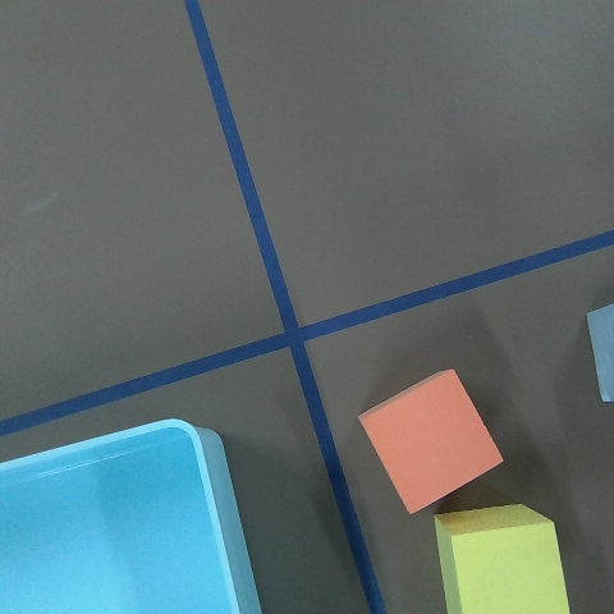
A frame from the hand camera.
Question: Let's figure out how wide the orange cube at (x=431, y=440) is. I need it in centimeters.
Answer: A gripper closing on the orange cube at (x=431, y=440) needs an opening of about 6.1 centimeters.

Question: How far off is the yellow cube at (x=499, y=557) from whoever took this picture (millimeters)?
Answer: The range from the camera to the yellow cube at (x=499, y=557) is 330 millimeters.

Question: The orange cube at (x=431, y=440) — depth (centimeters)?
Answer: The orange cube at (x=431, y=440) sits 34.1 centimeters from the camera.

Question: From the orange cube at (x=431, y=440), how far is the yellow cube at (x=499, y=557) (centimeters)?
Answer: The vector from the orange cube at (x=431, y=440) to the yellow cube at (x=499, y=557) has a length of 7.3 centimeters.

